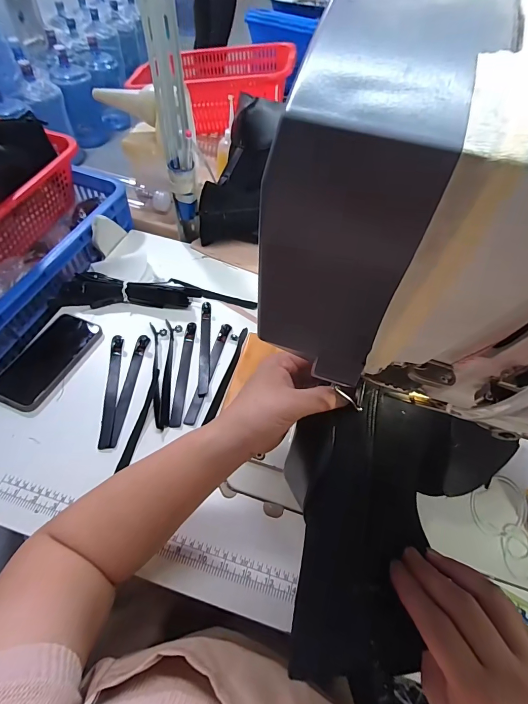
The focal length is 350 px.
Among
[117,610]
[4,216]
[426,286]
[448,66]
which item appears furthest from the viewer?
[4,216]

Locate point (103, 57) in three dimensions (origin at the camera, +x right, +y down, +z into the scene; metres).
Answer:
(-0.938, -1.715, 2.035)

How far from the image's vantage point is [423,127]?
8.4cm

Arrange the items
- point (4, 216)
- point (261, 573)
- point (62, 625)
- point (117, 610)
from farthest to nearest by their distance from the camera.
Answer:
point (4, 216), point (117, 610), point (261, 573), point (62, 625)

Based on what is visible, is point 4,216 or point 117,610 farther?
point 4,216

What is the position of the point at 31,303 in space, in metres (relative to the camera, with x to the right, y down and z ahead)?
(-0.362, -0.076, 0.543)

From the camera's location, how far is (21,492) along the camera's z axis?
16.07 inches

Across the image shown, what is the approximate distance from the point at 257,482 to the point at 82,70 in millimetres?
2475

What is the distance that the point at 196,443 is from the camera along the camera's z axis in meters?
0.298

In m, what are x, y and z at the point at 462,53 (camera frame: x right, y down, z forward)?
(0.050, -0.076, 0.089)

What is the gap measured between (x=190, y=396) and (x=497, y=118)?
0.460 meters

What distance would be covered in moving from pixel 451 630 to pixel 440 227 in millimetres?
243

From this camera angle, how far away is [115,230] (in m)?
0.643

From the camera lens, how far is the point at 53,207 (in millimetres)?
645

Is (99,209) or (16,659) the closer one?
(16,659)

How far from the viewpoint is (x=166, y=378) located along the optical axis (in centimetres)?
50.4

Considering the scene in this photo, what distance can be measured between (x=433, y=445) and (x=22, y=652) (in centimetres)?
33.5

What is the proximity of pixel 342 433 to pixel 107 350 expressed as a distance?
39.8 cm

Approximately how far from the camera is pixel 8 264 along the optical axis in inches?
21.36

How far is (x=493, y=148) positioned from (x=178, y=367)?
0.482 metres

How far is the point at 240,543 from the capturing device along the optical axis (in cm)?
39.7

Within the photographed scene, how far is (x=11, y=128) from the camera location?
0.572 metres

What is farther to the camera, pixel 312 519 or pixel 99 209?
pixel 99 209
